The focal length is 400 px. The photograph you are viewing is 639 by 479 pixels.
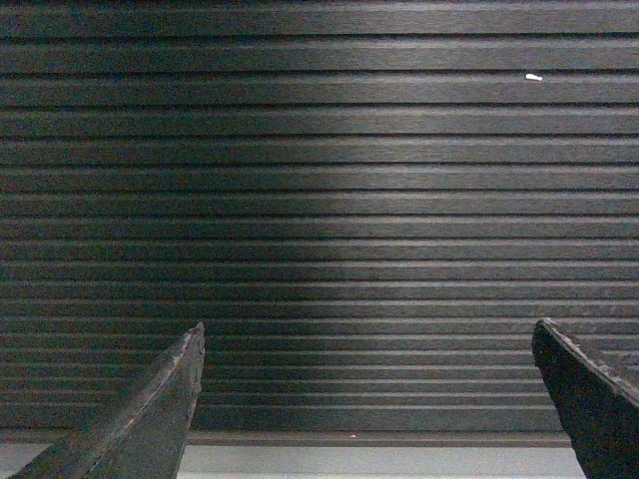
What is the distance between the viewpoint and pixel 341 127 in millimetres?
293

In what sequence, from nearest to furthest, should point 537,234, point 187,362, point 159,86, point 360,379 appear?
point 187,362
point 159,86
point 537,234
point 360,379

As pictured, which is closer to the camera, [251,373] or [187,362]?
[187,362]

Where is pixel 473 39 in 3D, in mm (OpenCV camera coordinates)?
(98, -140, 268)

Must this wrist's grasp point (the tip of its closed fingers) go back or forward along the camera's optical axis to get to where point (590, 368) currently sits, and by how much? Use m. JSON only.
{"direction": "back", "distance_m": 0.021}

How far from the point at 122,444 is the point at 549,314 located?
15.77 inches

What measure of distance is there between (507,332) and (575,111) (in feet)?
0.694

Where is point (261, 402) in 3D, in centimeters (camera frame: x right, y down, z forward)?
(-7.3, 17.1, 44.0)

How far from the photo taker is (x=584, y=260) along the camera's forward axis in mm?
355

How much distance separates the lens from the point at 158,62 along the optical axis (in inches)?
10.72

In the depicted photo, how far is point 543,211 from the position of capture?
0.331 m

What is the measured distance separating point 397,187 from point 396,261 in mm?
72

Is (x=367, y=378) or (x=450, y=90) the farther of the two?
(x=367, y=378)

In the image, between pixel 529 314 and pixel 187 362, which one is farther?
pixel 529 314

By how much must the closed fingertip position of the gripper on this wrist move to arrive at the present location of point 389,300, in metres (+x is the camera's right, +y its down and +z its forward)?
(0.050, 0.028, 0.276)

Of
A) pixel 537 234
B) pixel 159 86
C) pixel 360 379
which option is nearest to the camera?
pixel 159 86

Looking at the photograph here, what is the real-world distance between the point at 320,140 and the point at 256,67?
6.7 cm

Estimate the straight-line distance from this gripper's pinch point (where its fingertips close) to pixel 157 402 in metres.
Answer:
0.049

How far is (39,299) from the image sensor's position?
37.5 centimetres

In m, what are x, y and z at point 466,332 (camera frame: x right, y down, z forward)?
(0.138, 0.085, 0.396)

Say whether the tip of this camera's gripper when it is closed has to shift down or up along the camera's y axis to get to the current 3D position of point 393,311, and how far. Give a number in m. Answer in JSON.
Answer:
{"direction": "down", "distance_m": 0.039}

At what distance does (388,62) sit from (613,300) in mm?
303

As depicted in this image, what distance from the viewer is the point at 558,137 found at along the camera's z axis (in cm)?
30.0

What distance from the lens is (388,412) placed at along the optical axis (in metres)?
0.447

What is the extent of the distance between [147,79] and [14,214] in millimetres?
173

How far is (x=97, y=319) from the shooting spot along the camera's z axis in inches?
15.07

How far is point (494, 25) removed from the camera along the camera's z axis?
0.264 meters
